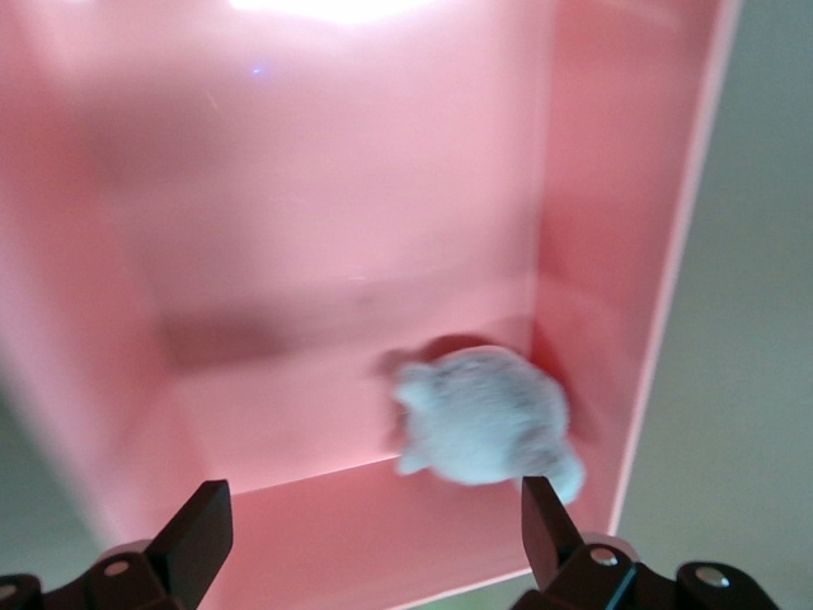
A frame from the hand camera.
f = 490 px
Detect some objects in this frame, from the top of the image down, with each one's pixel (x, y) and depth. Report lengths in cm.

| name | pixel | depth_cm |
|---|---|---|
| pink plastic bin | [224, 224] | 24.2 |
| light blue plush toy | [485, 414] | 26.2 |

